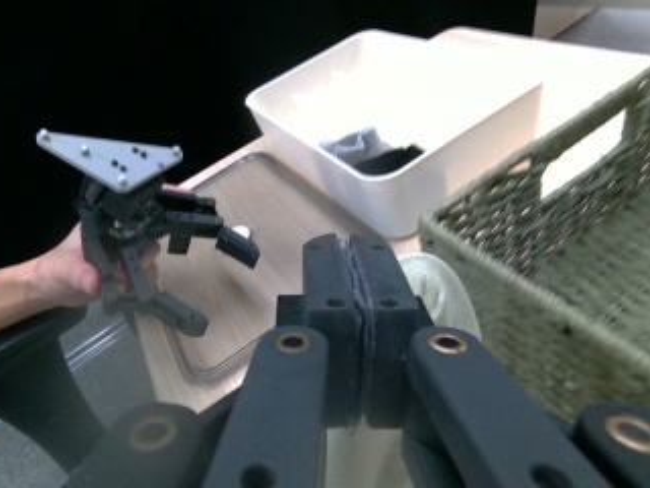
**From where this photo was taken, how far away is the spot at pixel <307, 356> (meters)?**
about 0.068 meters

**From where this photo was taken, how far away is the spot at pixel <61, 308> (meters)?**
about 0.425 meters

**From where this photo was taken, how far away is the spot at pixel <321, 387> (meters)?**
about 0.062 meters

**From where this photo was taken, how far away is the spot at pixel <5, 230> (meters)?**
about 1.119 meters

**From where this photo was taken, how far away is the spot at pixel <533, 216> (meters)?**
about 0.287 meters

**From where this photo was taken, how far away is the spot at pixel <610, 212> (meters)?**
about 0.341 meters

